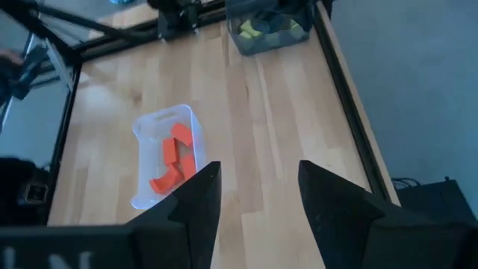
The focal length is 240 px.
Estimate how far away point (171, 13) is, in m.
0.666
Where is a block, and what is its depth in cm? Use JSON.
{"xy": [169, 145], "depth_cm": 55.0}
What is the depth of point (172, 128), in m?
0.557
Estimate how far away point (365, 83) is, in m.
1.363
